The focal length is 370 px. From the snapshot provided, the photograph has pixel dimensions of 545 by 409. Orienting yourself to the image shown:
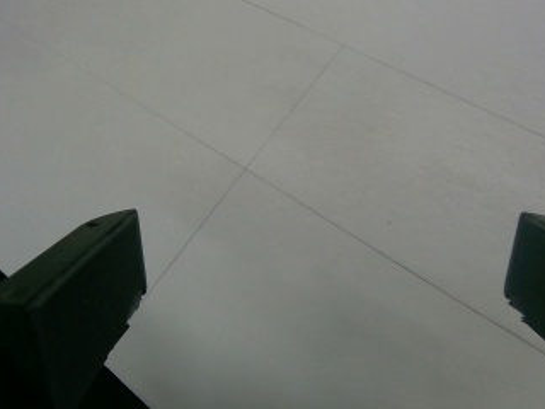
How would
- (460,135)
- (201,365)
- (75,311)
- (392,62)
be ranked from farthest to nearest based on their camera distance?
(392,62), (460,135), (201,365), (75,311)

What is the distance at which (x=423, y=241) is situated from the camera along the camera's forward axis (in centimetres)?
16.5

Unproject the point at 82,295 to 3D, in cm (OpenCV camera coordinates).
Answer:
(-3.3, 1.6, 6.7)

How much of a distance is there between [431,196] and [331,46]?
0.338 feet

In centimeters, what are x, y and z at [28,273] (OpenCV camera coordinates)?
(-4.0, 1.1, 6.3)

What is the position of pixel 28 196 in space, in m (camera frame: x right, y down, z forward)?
(-0.129, -0.004, 0.200)

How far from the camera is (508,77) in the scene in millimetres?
188

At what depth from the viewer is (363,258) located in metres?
0.166

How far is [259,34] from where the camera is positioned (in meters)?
0.219

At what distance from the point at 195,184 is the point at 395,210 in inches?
3.93

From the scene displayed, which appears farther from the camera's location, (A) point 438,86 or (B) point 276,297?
(A) point 438,86

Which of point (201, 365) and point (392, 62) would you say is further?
point (392, 62)

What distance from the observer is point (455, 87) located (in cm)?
19.0

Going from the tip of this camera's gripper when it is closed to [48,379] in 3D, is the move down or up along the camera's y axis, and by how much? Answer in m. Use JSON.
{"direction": "down", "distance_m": 0.021}

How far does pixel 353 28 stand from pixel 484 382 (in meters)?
0.190

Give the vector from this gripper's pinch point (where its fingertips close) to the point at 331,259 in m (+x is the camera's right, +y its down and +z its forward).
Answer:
(0.013, 0.019, 0.056)

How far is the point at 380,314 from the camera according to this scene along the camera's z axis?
0.157 m

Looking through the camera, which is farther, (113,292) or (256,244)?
(256,244)

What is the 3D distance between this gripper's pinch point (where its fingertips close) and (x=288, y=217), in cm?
6.6

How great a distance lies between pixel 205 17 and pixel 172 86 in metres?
0.052

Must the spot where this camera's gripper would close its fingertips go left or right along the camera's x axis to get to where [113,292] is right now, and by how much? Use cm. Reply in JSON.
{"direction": "left", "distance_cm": 4.6}

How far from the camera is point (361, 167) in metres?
0.181

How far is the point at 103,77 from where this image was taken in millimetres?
222

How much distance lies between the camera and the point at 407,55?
20.1 cm

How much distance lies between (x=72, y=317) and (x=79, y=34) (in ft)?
0.759

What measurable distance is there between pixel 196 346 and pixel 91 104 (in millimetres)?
148

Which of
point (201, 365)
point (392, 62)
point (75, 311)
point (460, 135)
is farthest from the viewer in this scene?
point (392, 62)
